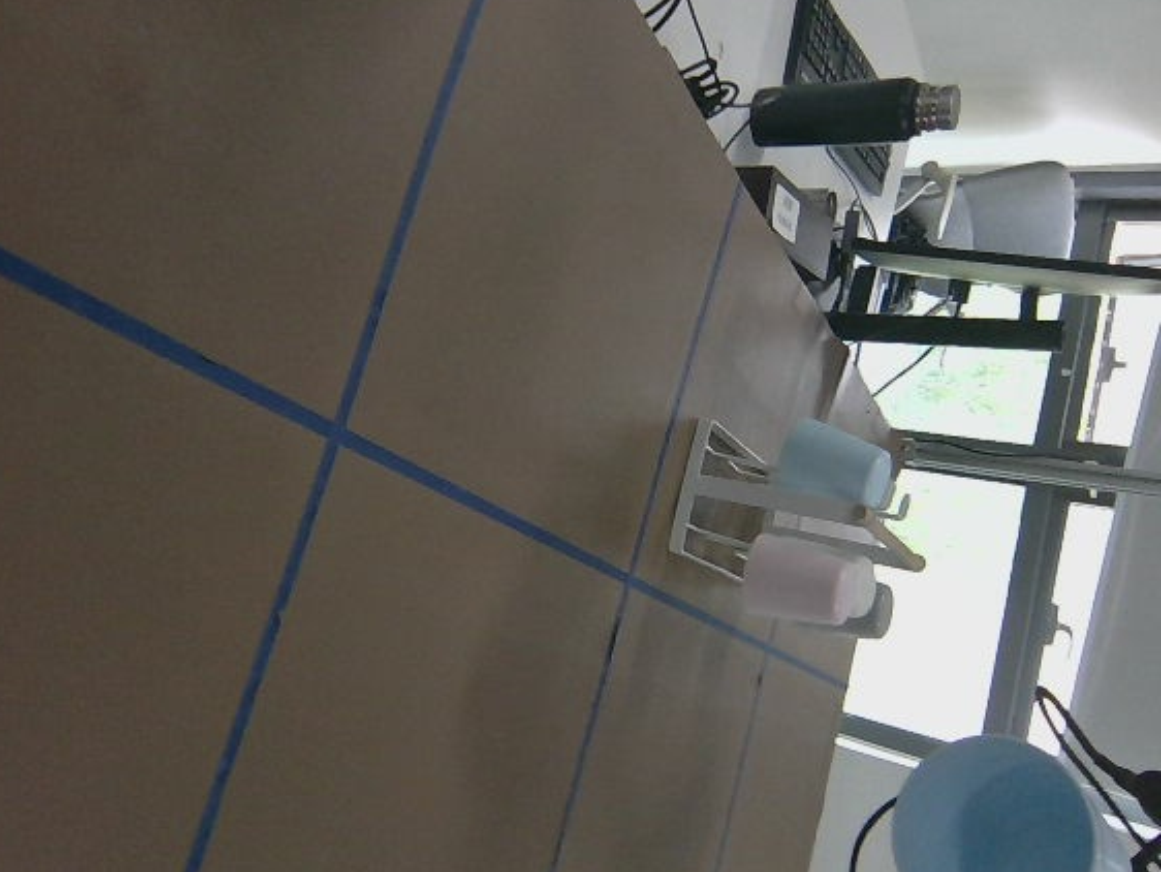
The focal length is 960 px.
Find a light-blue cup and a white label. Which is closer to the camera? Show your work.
Light-blue cup: at (823, 459), depth ≈ 87.6 cm
White label: at (786, 205), depth ≈ 112.5 cm
Depths: 87.6 < 112.5
Closer: light-blue cup
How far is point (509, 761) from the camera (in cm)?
73.6
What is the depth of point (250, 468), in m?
0.497
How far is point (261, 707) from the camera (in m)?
0.526
